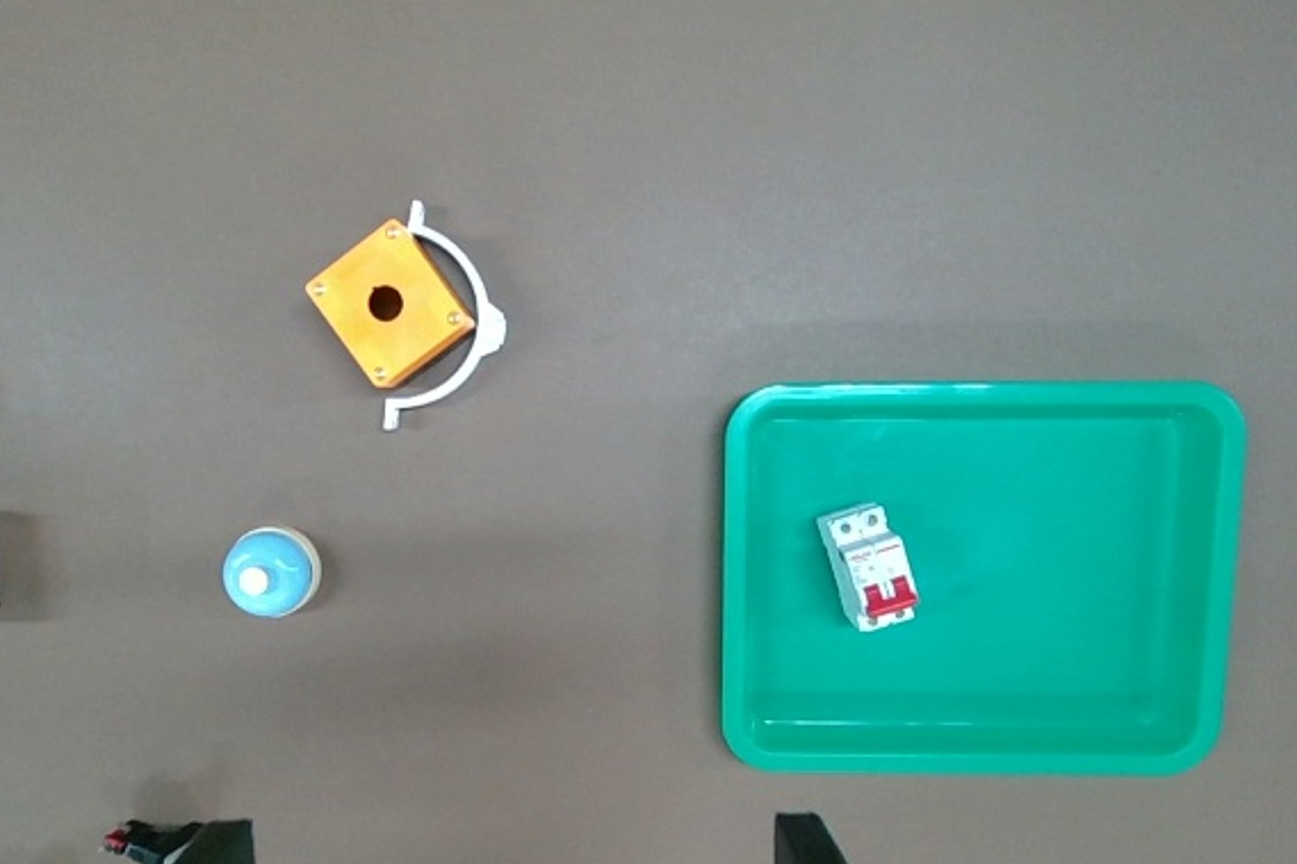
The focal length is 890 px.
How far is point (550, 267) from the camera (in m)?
0.59
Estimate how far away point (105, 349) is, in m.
0.62
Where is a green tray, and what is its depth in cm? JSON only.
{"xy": [1070, 671], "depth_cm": 60.8}
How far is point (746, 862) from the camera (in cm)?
64.1
